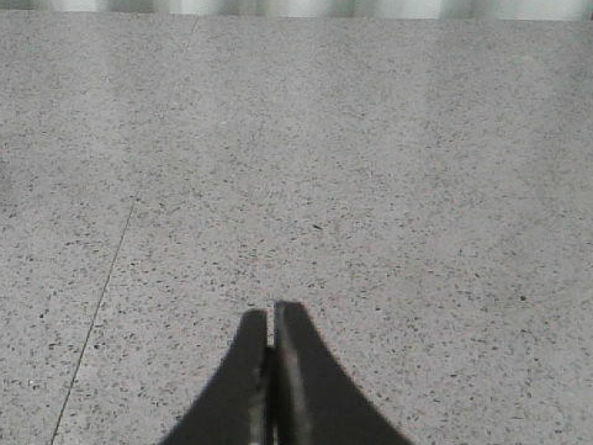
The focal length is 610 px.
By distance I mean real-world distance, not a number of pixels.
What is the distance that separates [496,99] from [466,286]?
0.779 ft

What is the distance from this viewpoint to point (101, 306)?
0.336m

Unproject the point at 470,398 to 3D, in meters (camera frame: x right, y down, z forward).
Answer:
(0.083, 0.084, 0.304)

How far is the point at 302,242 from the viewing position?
383 millimetres

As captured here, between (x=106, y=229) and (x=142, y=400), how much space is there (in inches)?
5.12

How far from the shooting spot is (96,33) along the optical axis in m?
0.619

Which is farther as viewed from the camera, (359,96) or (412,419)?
(359,96)

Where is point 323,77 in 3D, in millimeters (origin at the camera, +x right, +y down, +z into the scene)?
(25, -135, 557)

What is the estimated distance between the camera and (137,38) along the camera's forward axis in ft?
2.003

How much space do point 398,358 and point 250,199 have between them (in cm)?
15.2

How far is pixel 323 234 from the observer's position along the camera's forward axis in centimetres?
38.9

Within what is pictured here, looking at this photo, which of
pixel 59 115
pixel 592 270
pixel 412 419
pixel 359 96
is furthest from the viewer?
pixel 359 96

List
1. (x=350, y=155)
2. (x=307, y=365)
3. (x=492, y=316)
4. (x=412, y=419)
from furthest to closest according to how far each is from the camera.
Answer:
1. (x=350, y=155)
2. (x=492, y=316)
3. (x=412, y=419)
4. (x=307, y=365)

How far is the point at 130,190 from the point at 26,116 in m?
0.144

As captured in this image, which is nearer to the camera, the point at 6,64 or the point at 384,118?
the point at 384,118

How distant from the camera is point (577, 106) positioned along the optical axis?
52.9cm

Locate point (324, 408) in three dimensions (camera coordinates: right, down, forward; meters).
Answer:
(0.004, 0.024, 0.080)

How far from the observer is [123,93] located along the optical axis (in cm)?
52.4

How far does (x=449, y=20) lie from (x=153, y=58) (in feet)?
1.070

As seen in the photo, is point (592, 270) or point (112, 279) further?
point (592, 270)

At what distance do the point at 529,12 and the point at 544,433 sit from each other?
1.726 ft

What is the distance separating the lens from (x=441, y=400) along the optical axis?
303 millimetres

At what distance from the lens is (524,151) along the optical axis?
47.3cm
